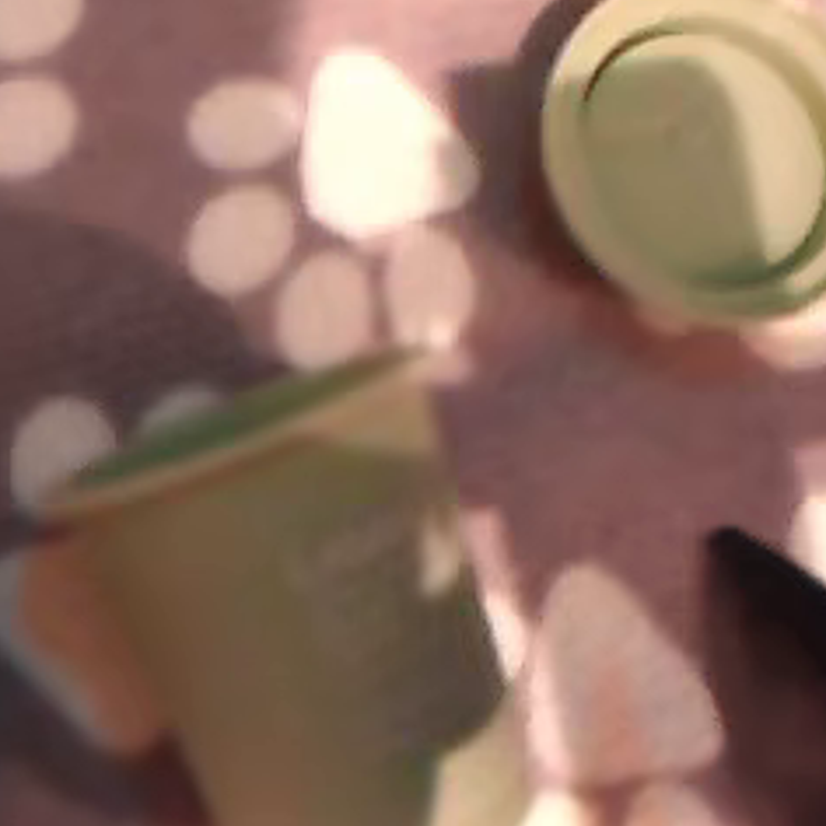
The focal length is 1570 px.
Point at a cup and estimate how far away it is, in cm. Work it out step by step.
Position in the image: (271, 540)
Edge pixels: (170, 711), (479, 587)
Span in pixels = √((479 − 170)² + (711 − 587)²) = 333 px
True span ≈ 2.5 cm
Distance from the camera = focal length × true span / span in pixels = 1570 × 2.5 / 333 = 11.8 cm
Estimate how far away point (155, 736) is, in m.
0.136
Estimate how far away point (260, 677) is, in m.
0.115
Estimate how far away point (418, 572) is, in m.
0.116
